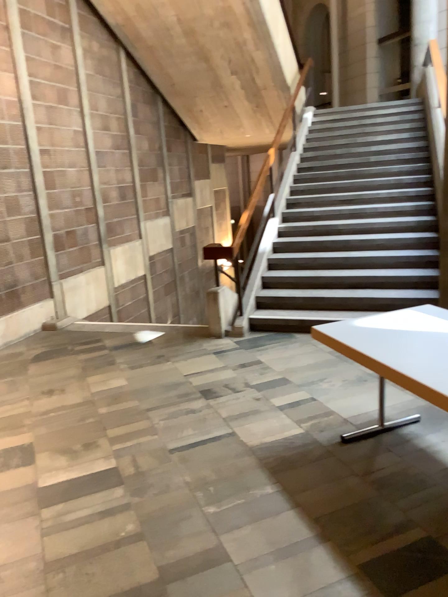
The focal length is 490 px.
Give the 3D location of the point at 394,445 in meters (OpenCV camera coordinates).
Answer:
(1.01, 0.90, 2.89)

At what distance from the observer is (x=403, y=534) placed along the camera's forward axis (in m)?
2.20

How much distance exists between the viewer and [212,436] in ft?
10.3

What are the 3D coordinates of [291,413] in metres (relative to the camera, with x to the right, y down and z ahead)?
(0.47, 0.83, 3.39)

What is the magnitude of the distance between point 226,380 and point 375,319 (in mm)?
1516

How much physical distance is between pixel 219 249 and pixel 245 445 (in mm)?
2404

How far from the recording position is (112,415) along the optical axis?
3533mm

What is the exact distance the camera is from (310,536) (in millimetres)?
2234

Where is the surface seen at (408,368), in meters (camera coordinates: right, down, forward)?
(0.84, 0.35, 2.22)

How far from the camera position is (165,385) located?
13.1ft

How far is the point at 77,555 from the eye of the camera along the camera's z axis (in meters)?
2.23

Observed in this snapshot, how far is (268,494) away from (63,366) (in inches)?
104

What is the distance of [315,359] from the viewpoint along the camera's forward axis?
14.0 feet

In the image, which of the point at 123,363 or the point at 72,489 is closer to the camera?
the point at 72,489

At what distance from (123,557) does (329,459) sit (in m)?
1.23

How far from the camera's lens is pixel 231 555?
217cm

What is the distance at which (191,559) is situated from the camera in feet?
7.07

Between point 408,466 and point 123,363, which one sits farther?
point 123,363

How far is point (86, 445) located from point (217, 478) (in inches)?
37.3

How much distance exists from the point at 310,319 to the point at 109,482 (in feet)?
9.10
